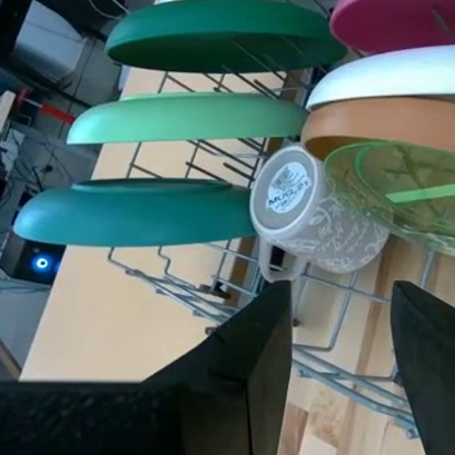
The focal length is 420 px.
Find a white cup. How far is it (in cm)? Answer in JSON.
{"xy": [308, 212], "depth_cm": 32.7}
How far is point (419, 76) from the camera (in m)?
0.192
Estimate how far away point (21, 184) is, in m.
3.062
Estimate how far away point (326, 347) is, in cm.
44.2
